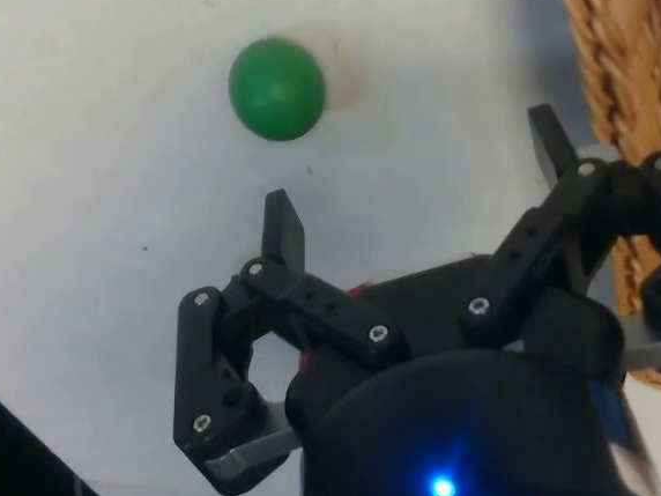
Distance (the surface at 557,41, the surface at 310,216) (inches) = 5.9
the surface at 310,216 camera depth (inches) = 15.1
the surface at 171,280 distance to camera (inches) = 16.7
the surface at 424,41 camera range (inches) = 12.5
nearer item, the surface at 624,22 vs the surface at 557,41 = surface at 624,22
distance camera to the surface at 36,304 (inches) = 17.5
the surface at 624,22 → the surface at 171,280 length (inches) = 11.0
